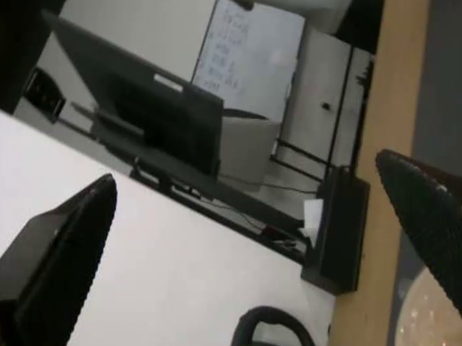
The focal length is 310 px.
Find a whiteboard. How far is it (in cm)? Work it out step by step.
Position in the image: (249, 51)
Edge pixels: (203, 44), (294, 70)
Size in pixels = sqrt((294 - 203)^2 + (70 - 44)^2) = 95 px
Real size: about 88.4 cm
Distance from the camera = focal length * real size / size in pixels = 310 * 88.4 / 95 = 288.5 cm
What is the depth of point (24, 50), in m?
3.146
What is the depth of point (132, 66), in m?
0.867
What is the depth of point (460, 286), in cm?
8.0
